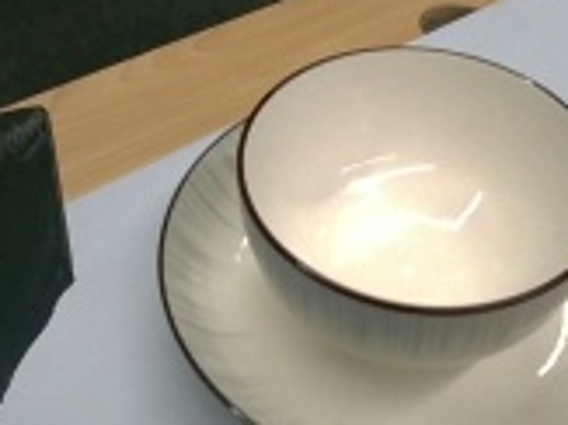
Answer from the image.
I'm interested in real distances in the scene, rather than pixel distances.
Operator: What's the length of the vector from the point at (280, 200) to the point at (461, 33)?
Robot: about 17.4 centimetres
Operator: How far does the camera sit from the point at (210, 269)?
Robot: about 27.3 centimetres
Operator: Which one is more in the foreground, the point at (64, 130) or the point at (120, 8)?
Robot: the point at (64, 130)
